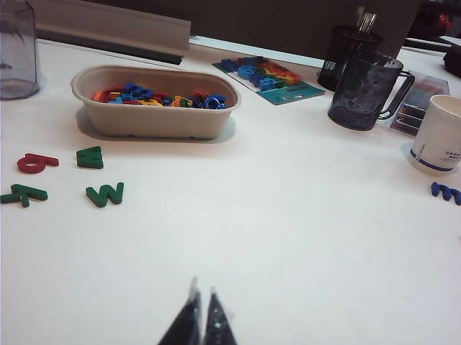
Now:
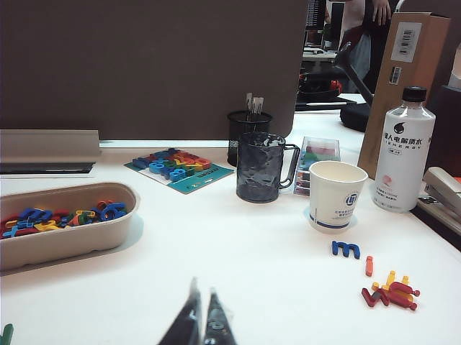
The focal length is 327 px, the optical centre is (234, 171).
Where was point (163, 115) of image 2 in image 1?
[259, 17]
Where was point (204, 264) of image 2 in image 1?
[298, 173]
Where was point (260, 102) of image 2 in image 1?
[371, 20]
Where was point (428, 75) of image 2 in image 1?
out of view
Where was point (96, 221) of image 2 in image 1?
[199, 108]
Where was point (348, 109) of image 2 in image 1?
[457, 51]
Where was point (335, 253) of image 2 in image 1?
[435, 194]
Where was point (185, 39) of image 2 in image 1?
out of view
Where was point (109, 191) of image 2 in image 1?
[207, 83]
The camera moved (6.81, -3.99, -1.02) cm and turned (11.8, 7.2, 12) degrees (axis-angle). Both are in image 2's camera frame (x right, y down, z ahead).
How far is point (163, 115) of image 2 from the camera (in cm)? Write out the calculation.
In image 1: (259, 17)
Lens distortion: small
Corrected for the turn = (259, 17) rotated by (-11.8, -7.2, -12) degrees = (194, 95)
Shift in x = 194 - 163 = 31 px
Pixels from centre = 194 - 234 = -40 px
Depth = (focal length * move right - pixels from centre * move ahead) / shift = (327 * 6.81 - (-40) * (-1.02)) / 31 = (2226.87 - 40.8) / 31 = 2186.07 / 31 = 70.5 cm
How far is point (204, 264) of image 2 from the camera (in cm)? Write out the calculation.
In image 1: (298, 173)
Lens distortion: small
Corrected for the turn = (298, 173) rotated by (-11.8, -7.2, -12) degrees = (263, 231)
Shift in x = 263 - 204 = 59 px
Pixels from centre = 263 - 234 = 29 px
Depth = (focal length * move right - pixels from centre * move ahead) / shift = (327 * 6.81 - 29 * (-1.02)) / 59 = (2226.87 - (-29.58)) / 59 = 2256.45 / 59 = 38.2 cm
